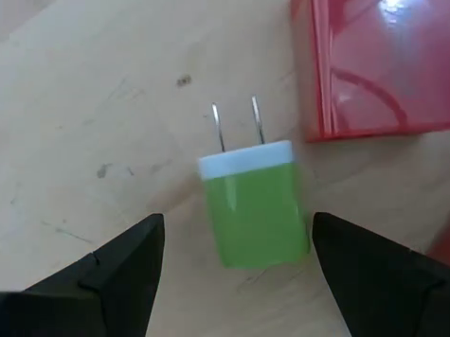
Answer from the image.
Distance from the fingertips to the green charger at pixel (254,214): 1.7cm.
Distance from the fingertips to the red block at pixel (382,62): 6.8cm.
